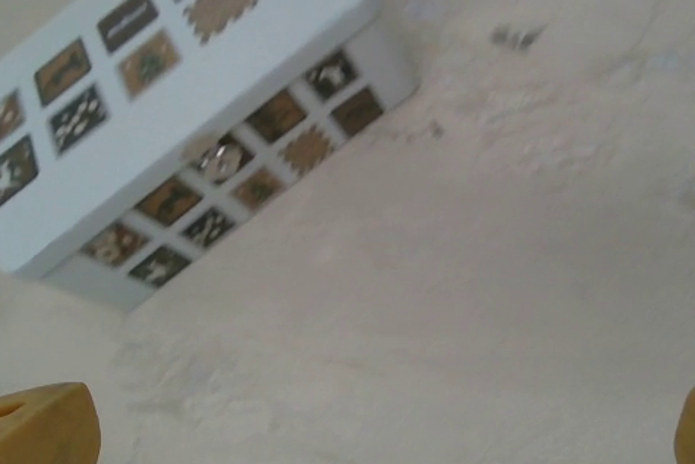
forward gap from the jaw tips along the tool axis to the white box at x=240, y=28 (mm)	244
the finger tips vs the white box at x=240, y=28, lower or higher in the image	lower
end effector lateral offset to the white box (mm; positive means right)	-78
